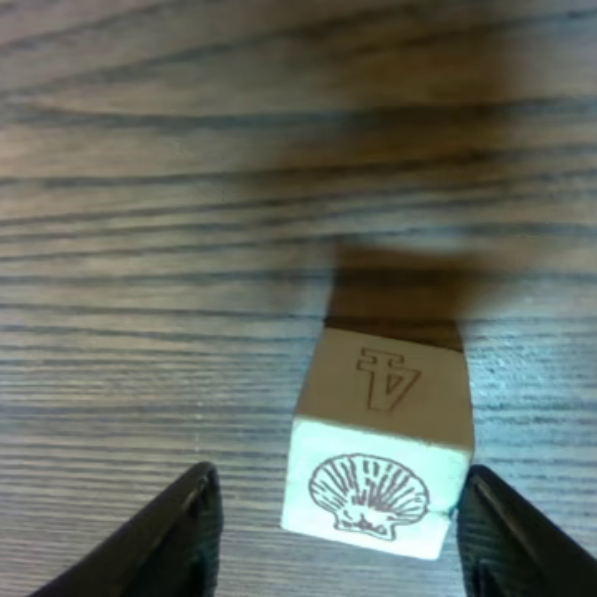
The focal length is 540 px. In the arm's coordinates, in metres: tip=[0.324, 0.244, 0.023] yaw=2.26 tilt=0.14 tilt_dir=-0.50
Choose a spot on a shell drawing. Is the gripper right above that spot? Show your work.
Shell drawing: at (365, 488)
Spot straight below the gripper: (336, 485)
Error right in the picture ≈ 0.005 m
Error up in the picture ≈ 0.000 m
Picture right, in the arm's axes = (cos(yaw), sin(yaw)) = (cos(2.26), sin(2.26)) = (-0.636, 0.772)
Picture up, in the arm's axes = (-sin(yaw), cos(yaw)) = (-0.772, -0.636)
Move = error right * picture right + error up * picture up = 0.005 * (-0.636, 0.772) + 0.000 * (-0.772, -0.636) = (-0.003, 0.004) m
New position = tip + move = (0.324, 0.244) + (-0.003, 0.004) = (0.321, 0.248) m
Length of the move = sqrt((-0.003)^2 + 0.004^2) = 0.005 m
Lined up (within 0.02 m)? 0.005 < 0.02, so yes
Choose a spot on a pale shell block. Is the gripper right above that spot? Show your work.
Pale shell block: at (383, 425)
Spot straight below the gripper: (336, 485)
Error right in the picture ≈ 0.007 m
Error up in the picture ≈ 0.012 m
Picture right, in the arm's axes = (cos(yaw), sin(yaw)) = (cos(2.26), sin(2.26)) = (-0.636, 0.772)
Picture up, in the arm's axes = (-sin(yaw), cos(yaw)) = (-0.772, -0.636)
Move = error right * picture right + error up * picture up = 0.007 * (-0.636, 0.772) + 0.012 * (-0.772, -0.636) = (-0.014, -0.002) m
New position = tip + move = (0.324, 0.244) + (-0.014, -0.002) = (0.310, 0.242) m
Length of the move = sqrt((-0.014)^2 + (-0.002)^2) = 0.014 m
Lined up (within 0.02 m)? 0.014 < 0.02, so yes
